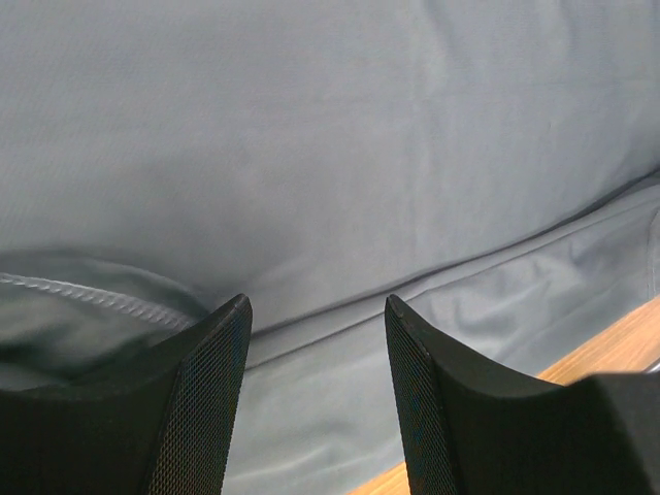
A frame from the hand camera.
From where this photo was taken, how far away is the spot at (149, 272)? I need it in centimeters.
14.9 cm.
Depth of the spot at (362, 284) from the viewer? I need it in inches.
7.9 in.
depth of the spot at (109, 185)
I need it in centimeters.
13.4 cm.
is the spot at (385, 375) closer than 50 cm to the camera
Yes.
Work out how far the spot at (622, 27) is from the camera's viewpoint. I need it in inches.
9.3 in.
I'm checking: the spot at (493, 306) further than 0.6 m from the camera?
No.
